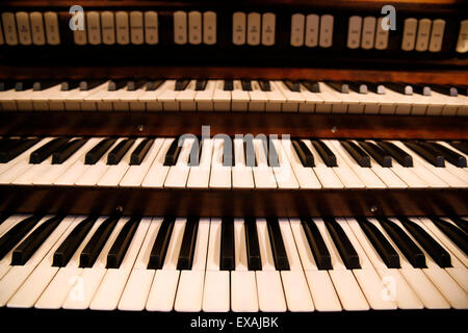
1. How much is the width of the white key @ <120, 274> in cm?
2.0 cm.
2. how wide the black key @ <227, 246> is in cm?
1.3 cm.
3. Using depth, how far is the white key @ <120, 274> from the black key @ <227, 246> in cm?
11.0 cm.
